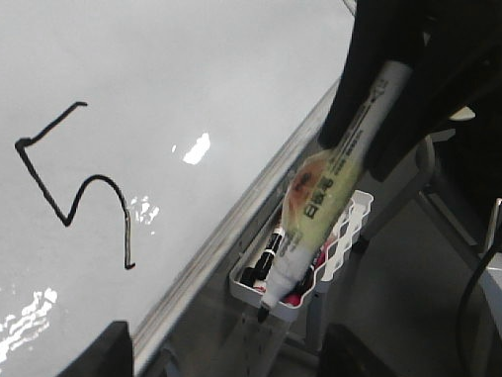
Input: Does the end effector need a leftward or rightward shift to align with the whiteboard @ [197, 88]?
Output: left
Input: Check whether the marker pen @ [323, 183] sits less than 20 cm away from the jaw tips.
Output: yes
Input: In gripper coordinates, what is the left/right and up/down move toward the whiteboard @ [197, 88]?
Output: 2.1 cm to the left and 2.9 cm up
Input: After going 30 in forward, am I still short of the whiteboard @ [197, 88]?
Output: no
